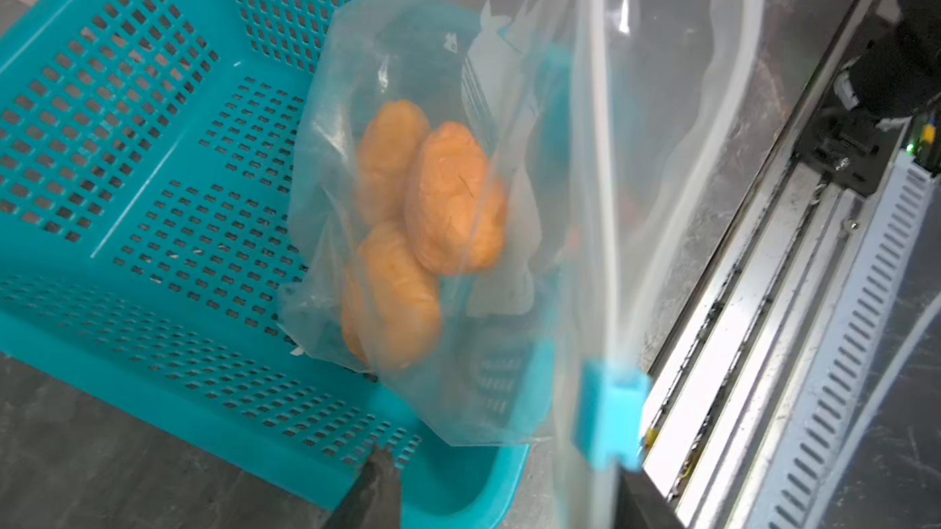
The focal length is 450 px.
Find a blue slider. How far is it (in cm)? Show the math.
Position in the image: (614, 419)
Edges: (577, 411), (642, 420)
Size in the image = sqrt((642 - 577)^2 + (420 - 411)^2) = 66 px
Physical size: about 1.1 cm
Distance = focal length * physical size / size in the image = 450 * 1.1 / 66 = 7.5 cm
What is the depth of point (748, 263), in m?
0.358
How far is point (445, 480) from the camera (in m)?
0.221
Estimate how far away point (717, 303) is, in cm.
34.6
